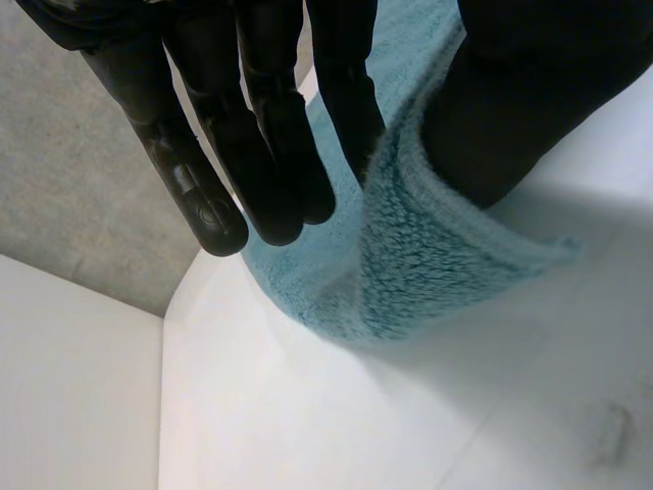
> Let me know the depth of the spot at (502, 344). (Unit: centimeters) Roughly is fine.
13cm or so.
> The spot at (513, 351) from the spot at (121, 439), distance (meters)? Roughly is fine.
~0.37m
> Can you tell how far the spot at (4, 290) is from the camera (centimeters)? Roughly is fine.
About 46cm.
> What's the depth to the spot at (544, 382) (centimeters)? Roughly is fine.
Roughly 12cm.
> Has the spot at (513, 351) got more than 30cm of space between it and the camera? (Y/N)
N
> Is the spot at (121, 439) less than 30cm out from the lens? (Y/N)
N
